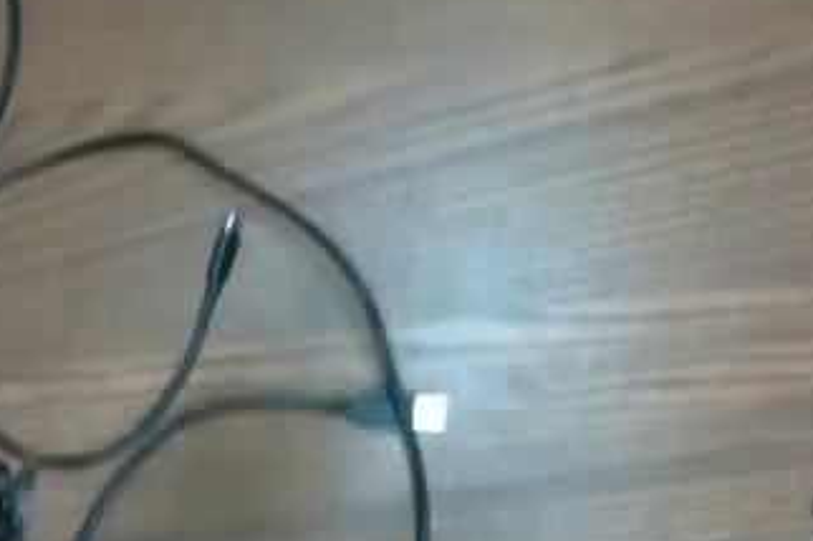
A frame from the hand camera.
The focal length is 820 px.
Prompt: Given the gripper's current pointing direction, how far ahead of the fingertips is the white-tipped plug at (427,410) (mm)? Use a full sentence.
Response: Looking down the gripper's axis, the fingertips are behind the white-tipped plug at (427,410) by 216 millimetres.

